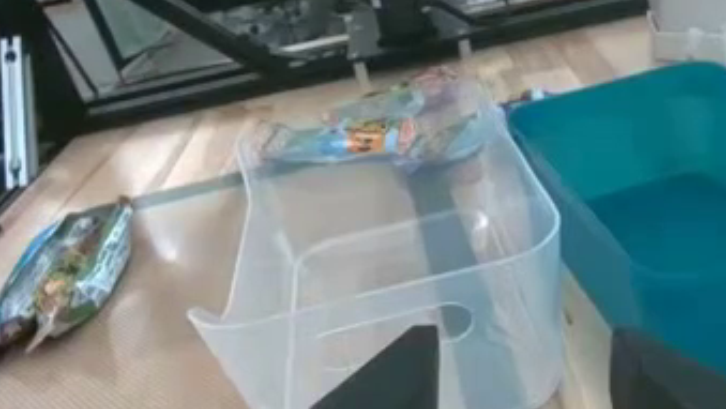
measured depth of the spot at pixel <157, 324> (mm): 417
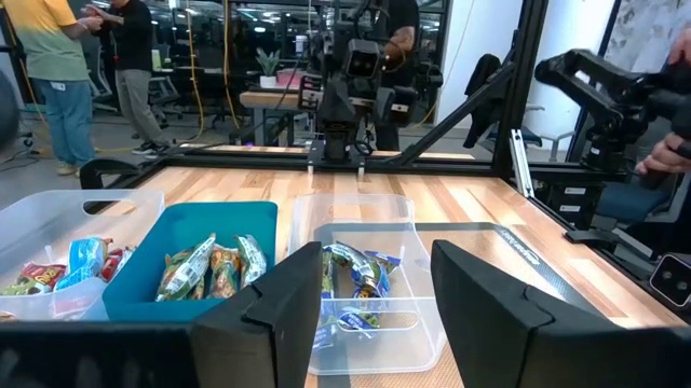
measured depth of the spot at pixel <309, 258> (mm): 90
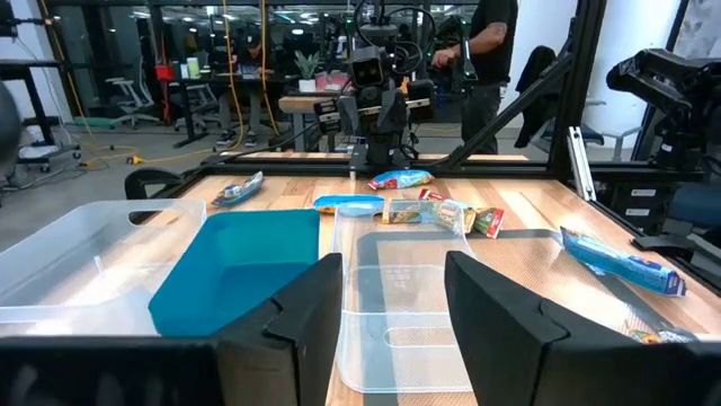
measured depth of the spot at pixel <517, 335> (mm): 66
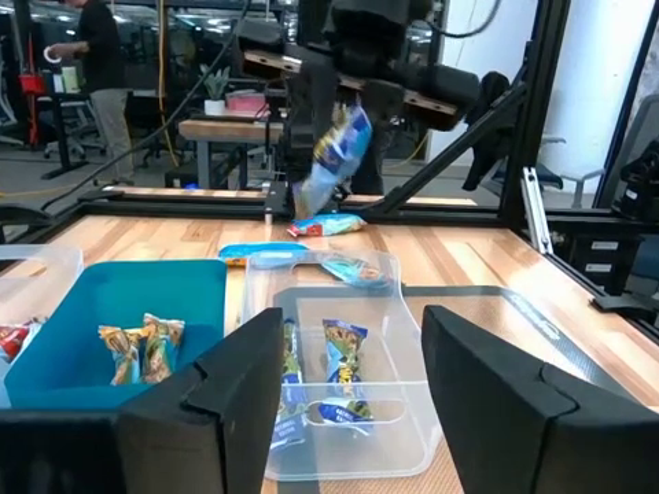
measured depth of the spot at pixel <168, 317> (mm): 428
